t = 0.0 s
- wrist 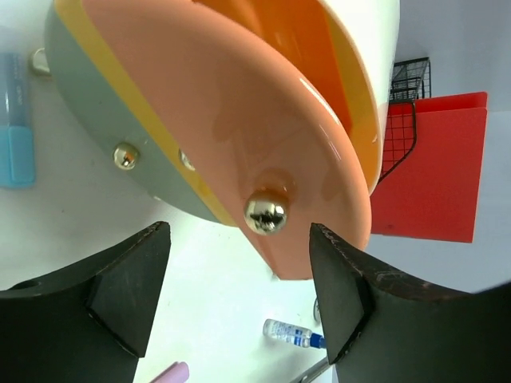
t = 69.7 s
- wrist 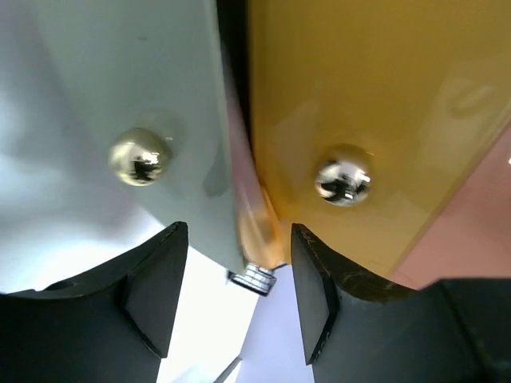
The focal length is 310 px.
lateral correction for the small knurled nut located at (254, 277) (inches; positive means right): +0.5
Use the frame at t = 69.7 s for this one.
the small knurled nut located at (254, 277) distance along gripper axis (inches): 5.5
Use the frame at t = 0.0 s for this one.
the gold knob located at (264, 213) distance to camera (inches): 6.0
